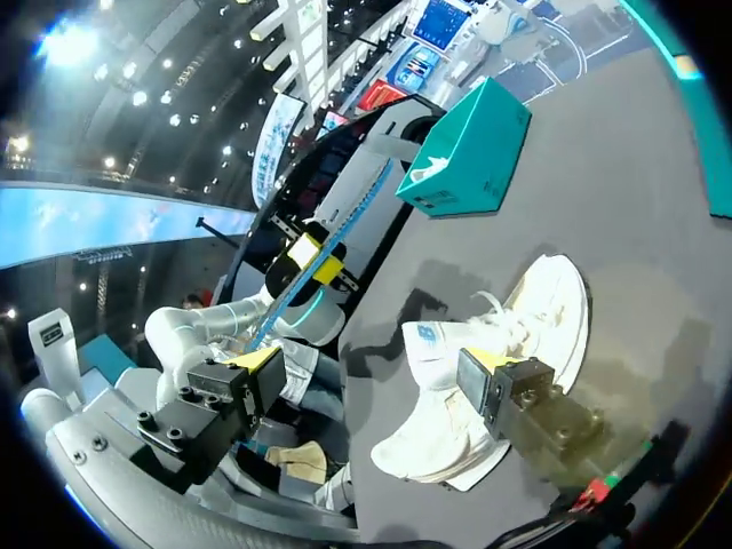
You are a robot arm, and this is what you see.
Could you check which is nearer to the camera, pixel [557, 295] or pixel [352, 96]?
pixel [557, 295]

What is the depth value of pixel [445, 117]? No need to be exact.
63 cm

Could you estimate how far pixel [268, 111] is from the camera? No need to be exact.
579 cm

Tell me the distance between pixel [268, 111] and pixel [518, 129]. No need to be exact.
767 cm

